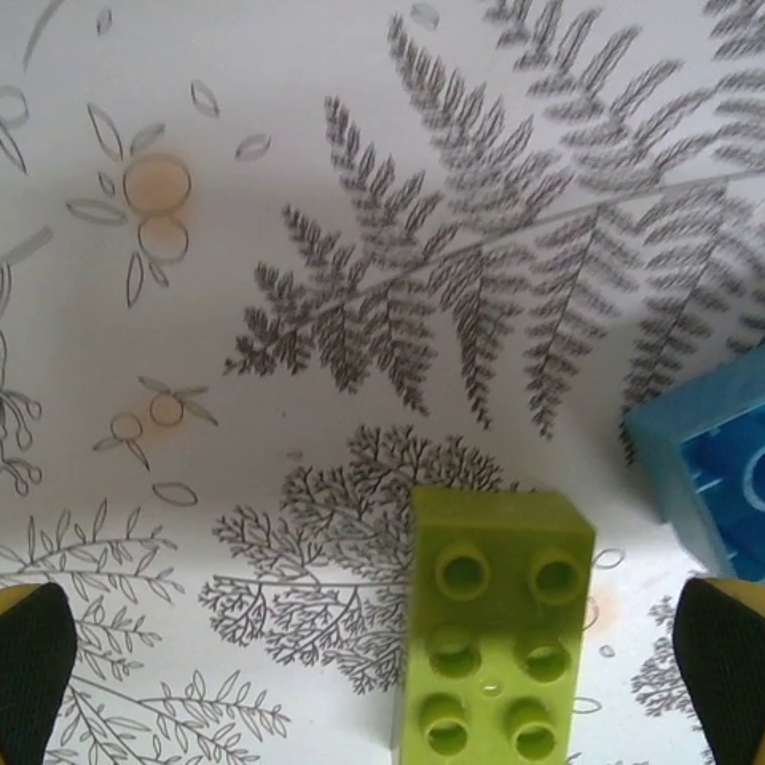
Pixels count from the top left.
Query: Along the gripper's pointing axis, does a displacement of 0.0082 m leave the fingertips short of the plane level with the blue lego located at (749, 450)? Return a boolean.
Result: True
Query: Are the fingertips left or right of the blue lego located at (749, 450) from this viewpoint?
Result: left
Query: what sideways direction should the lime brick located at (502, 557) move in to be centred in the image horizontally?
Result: left
